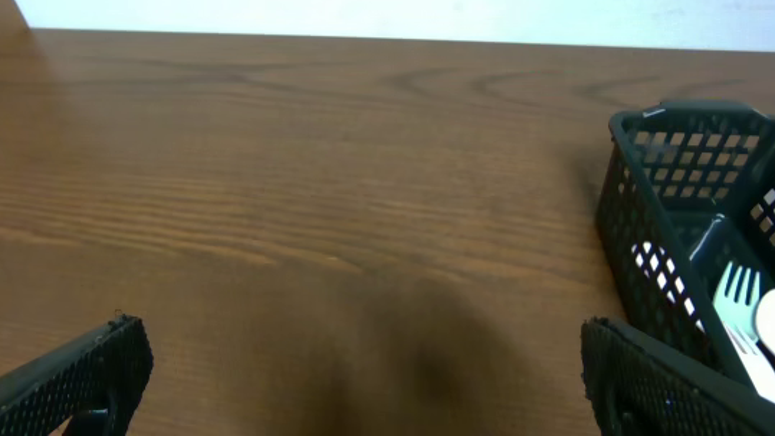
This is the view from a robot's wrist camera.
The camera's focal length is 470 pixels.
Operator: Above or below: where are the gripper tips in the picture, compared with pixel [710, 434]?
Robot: Above
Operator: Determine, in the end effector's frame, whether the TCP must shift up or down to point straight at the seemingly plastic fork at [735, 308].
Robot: Down
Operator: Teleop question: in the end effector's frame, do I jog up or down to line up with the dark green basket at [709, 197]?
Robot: Down
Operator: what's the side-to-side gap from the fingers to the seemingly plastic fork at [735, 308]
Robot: Right by 23.6 centimeters
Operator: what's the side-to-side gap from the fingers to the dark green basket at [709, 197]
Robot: Right by 26.0 centimeters
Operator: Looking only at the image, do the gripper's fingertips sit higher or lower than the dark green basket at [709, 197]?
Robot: Lower
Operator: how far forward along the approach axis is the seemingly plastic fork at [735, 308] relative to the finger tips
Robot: 15.4 centimeters
